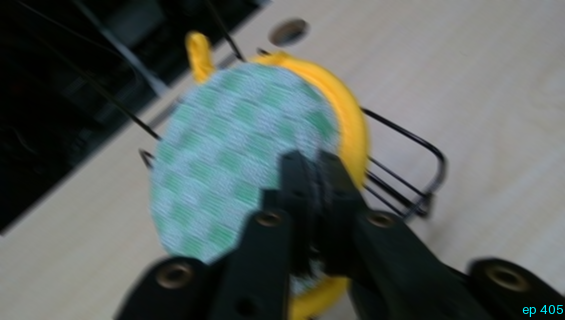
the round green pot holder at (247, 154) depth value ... 12.6 centimeters
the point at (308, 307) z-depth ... 10.3 centimeters
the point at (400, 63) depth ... 27.2 centimeters
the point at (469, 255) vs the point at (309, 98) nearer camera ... the point at (309, 98)
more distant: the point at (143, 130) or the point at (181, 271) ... the point at (143, 130)
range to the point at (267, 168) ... 11.9 centimeters
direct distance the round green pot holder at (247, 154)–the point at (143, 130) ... 29.4 centimeters
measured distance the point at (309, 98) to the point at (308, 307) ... 8.0 centimeters
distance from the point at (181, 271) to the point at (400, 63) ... 27.5 centimeters
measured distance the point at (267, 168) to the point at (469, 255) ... 14.4 centimeters
